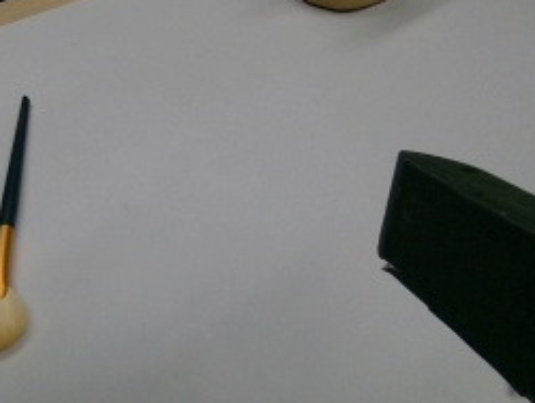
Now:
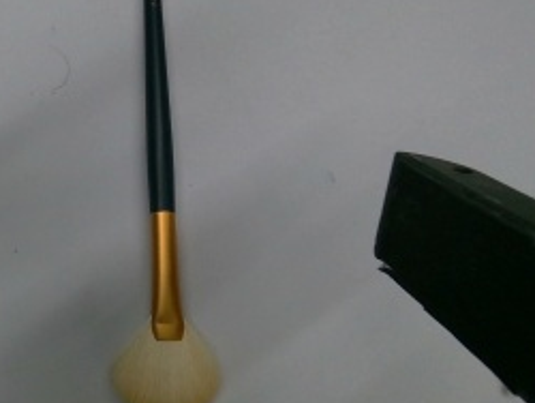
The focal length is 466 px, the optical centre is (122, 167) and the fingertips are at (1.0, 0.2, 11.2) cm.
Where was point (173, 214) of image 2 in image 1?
[12, 227]
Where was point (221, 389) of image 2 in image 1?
[30, 330]
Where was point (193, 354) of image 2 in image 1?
[11, 308]
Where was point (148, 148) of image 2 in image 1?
[4, 194]
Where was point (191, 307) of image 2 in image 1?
[18, 282]
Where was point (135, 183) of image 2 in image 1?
out of view
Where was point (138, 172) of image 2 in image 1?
out of view
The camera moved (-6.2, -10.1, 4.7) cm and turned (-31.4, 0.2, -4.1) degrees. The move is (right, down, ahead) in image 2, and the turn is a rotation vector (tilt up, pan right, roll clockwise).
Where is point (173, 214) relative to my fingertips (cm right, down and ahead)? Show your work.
In image 1: (12, 227)
Lens distortion: small
Corrected for the turn = (12, 227) rotated by (31.4, -0.2, 4.1) degrees = (6, -50)
Shift in y = -50 - 214 = -264 px
Pixels from centre = -50 - 167 = -217 px
Depth = (focal length × move down - pixels from centre × move ahead) / shift = (466 × (-10.1) - (-217) × 4.7) / (-264) = (-4706.6 - (-1019.9)) / (-264) = -3686.7 / (-264) = 14.0 cm
Right of the camera = (x - centre x) × depth / focal length = (173 - 122) × 14.0 / 466 = 1.5 cm
Down from the camera = (y - centre y) × depth / focal length = (214 - 167) × 14.0 / 466 = 1.4 cm
From the fingertips = (right, down, depth) - fingertips = (1.5, 1.4, 14.0) - (1.0, 0.2, 11.2) = (0.5, 1.2, 2.8) cm
If I closed now, would that point be between the fingertips? no
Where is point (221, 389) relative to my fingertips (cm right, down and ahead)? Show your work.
In image 1: (30, 330)
Lens distortion: small
Corrected for the turn = (30, 330) rotated by (31.4, -0.2, 4.1) degrees = (29, 60)
Shift in y = 60 - 389 = -329 px
Pixels from centre = 60 - 167 = -107 px
Depth = (focal length × move down - pixels from centre × move ahead) / shift = (466 × (-10.1) - (-107) × 4.7) / (-329) = (-4706.6 - (-502.9)) / (-329) = -4203.7 / (-329) = 12.8 cm
Right of the camera = (x - centre x) × depth / focal length = (221 - 122) × 12.8 / 466 = 2.7 cm
Down from the camera = (y - centre y) × depth / focal length = (389 - 167) × 12.8 / 466 = 6.1 cm
From the fingertips = (right, down, depth) - fingertips = (2.7, 6.1, 12.8) - (1.0, 0.2, 11.2) = (1.7, 5.9, 1.6) cm
If I closed now, would that point be between the fingertips? no
